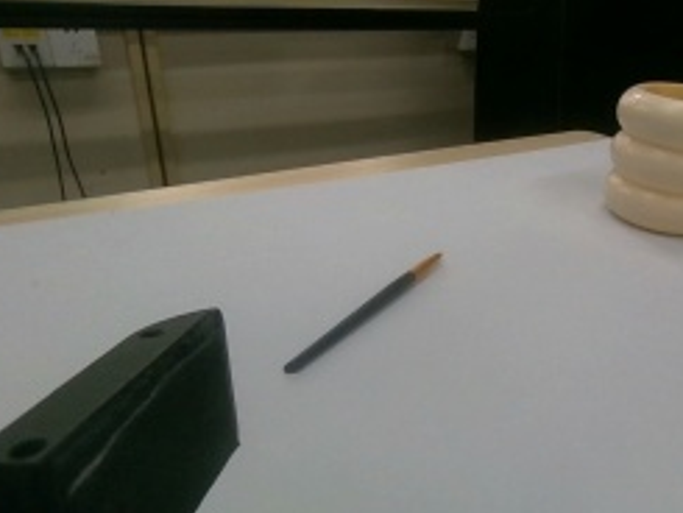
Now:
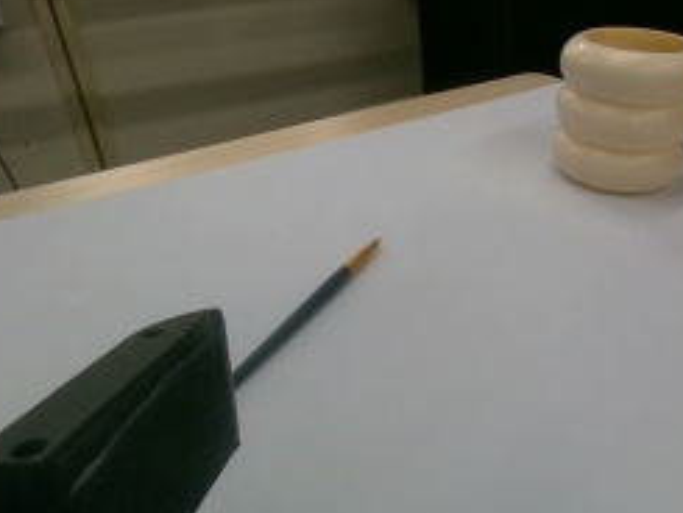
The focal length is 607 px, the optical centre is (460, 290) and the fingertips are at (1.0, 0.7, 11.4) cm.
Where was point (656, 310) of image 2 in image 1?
out of view
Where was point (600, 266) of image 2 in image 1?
[647, 293]
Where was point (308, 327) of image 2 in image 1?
[368, 324]
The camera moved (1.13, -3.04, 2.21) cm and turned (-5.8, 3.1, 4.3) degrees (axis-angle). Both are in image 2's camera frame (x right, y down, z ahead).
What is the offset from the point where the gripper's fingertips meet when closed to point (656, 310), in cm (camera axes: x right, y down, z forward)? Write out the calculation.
In image 1: out of view, so can't triangulate
Depth by eye ≈ 32.4 cm
Right of the camera = (x - centre x) × depth / focal length = (656 - 460) × 32.4 / 607 = 10.5 cm
Down from the camera = (y - centre y) × depth / focal length = (310 - 290) × 32.4 / 607 = 1.1 cm
Offset = (right, down, depth) - fingertips = (10.5, 1.1, 32.4) - (1.0, 0.7, 11.4) = (9.5, 0.4, 21.0) cm
Between the fingers? no
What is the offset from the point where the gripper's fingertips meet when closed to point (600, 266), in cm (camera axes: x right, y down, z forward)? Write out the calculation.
In image 1: (647, 293)
Lens distortion: small
Corrected for the turn = (647, 293) rotated by (5.8, -3.1, -4.3) degrees = (610, 219)
Disparity in y = 219 - 266 = -47 px
Pixels from centre = 219 - 290 = -71 px
Depth = (focal length × move down - pixels from centre × move ahead) / disparity = (607 × (-3.04) - (-71) × 2.21) / (-47) = (-1845.28 - (-156.91)) / (-47) = -1688.37 / (-47) = 35.9 cm
Right of the camera = (x - centre x) × depth / focal length = (600 - 460) × 35.9 / 607 = 8.3 cm
Down from the camera = (y - centre y) × depth / focal length = (266 - 290) × 35.9 / 607 = -1.4 cm
Offset = (right, down, depth) - fingertips = (8.3, -1.4, 35.9) - (1.0, 0.7, 11.4) = (7.3, -2.1, 24.5) cm
Between the fingers? no
